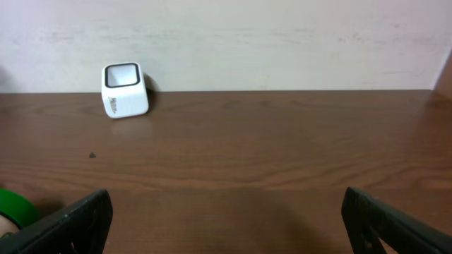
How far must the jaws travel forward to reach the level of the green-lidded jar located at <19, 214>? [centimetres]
Looks like 10.1 cm.
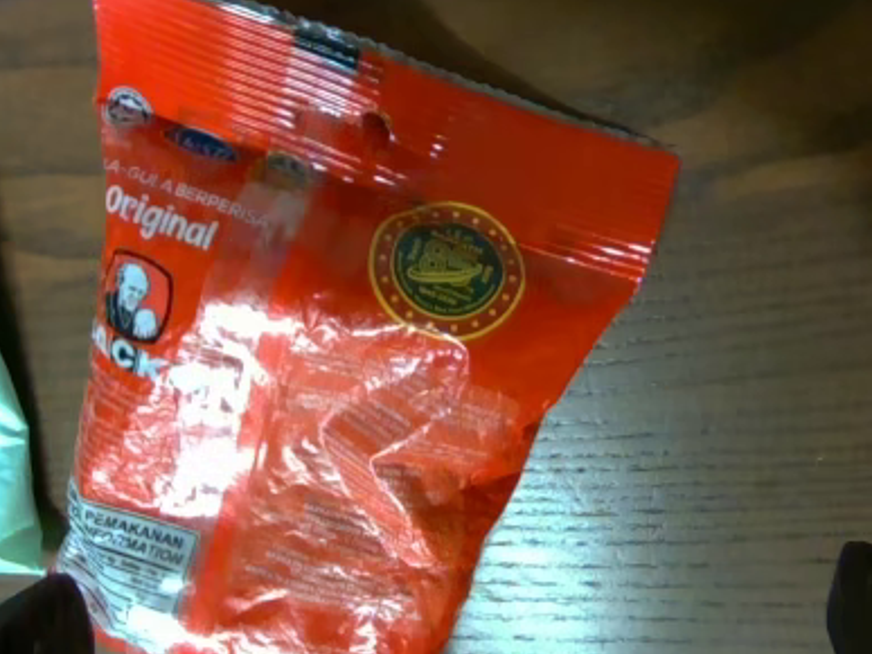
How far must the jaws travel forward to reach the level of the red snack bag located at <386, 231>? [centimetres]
Looks like 6.1 cm.
